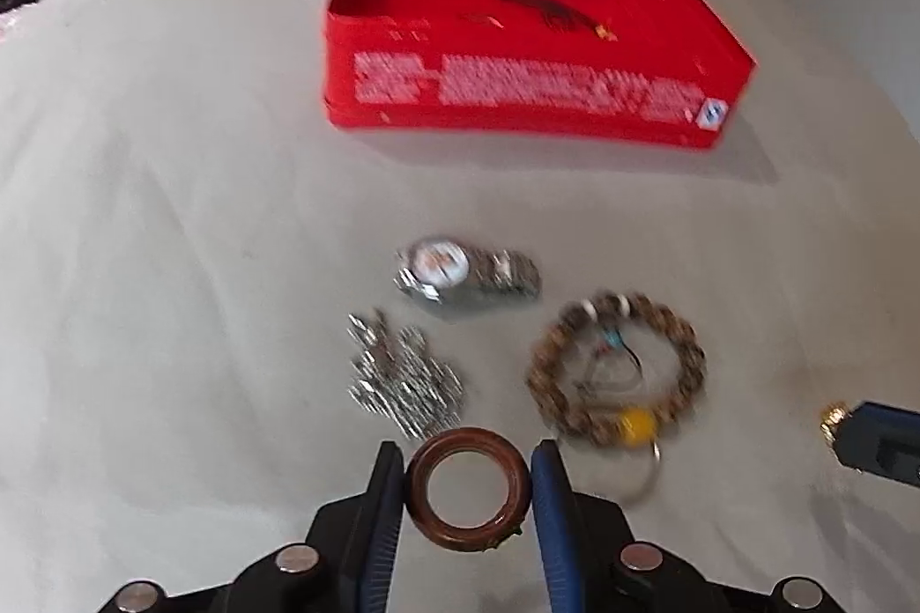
Shifting the open red box at column 521, row 88 onto where the white cloth at column 71, row 247 is means going, along the camera's axes, 22.5 cm to the left, 8.7 cm down and 5.4 cm back.
For the open red box at column 521, row 88 versus the watch in the camera frame, the vertical direction is up.
The watch, compared to the white cloth at column 71, row 247, appears on the right side in the image.
